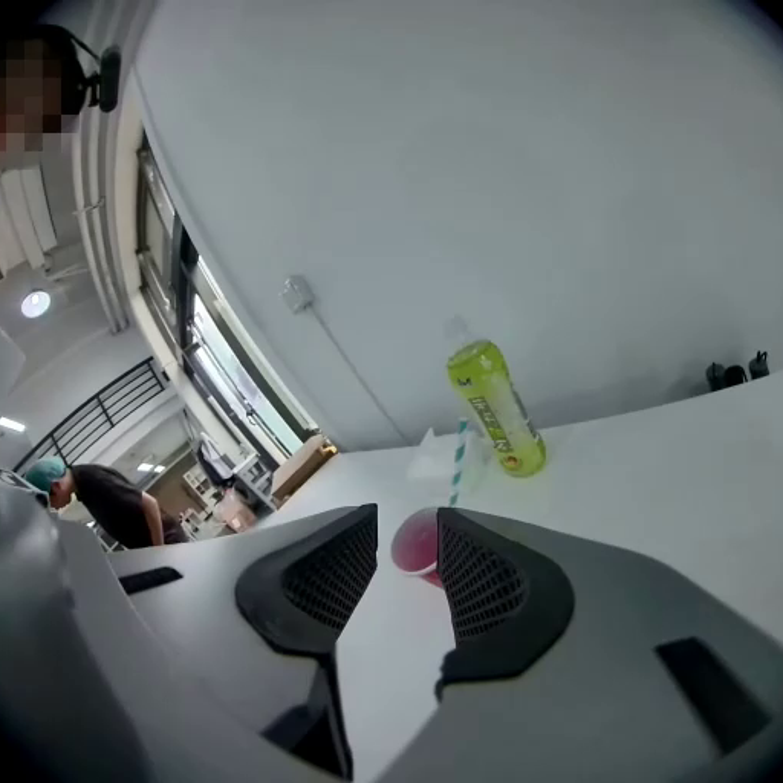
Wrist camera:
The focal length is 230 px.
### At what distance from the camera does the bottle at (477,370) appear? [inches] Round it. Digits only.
9

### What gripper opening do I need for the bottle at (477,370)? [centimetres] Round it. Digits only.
5

